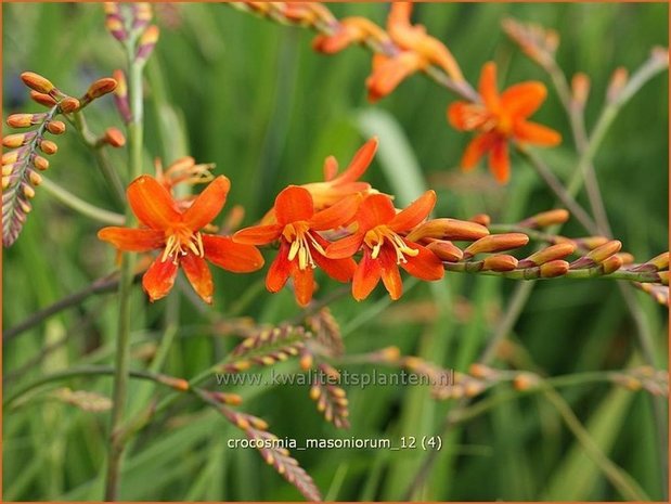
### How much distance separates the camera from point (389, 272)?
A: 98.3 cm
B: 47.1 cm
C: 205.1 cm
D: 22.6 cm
B

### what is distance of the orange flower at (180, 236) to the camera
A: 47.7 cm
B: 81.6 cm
A

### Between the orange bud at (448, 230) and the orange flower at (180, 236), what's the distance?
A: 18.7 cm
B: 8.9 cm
B

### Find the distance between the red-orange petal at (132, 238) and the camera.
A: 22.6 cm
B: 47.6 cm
B

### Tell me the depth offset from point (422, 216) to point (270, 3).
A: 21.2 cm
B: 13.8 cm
B

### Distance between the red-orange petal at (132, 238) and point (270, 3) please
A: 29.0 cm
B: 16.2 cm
B

